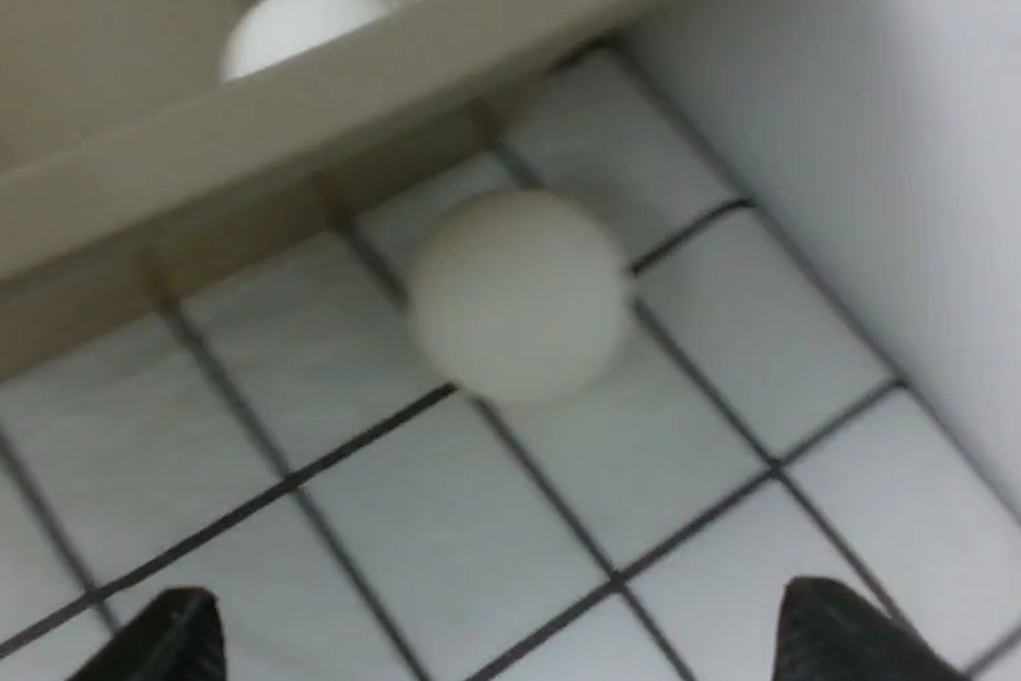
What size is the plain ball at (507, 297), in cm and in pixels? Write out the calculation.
Real size ≈ 4.5 cm
Edges: (409, 297), (630, 297)
Size in the image = 630 - 409 = 221 px
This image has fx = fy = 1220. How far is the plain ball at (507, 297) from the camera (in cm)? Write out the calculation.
Distance = focal length * real size / size in the image = 1220 * 4.5 / 221 = 24.8 cm
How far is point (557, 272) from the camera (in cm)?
24.6
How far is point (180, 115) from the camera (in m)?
0.154
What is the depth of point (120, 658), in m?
0.099
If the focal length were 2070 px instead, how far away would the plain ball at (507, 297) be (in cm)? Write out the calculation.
Distance = focal length * real size / size in the image = 2070 * 4.5 / 221 = 42.1 cm
